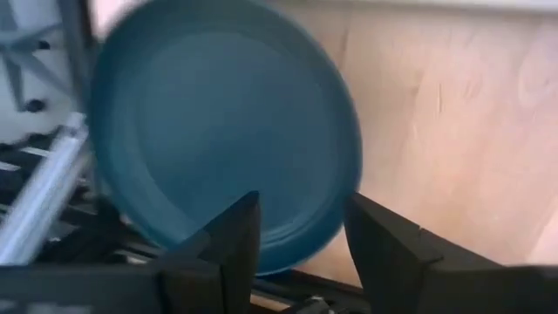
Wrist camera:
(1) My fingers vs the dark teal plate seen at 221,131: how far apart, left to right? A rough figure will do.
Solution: Left: 5 cm
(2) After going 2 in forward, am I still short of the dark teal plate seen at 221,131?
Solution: Yes
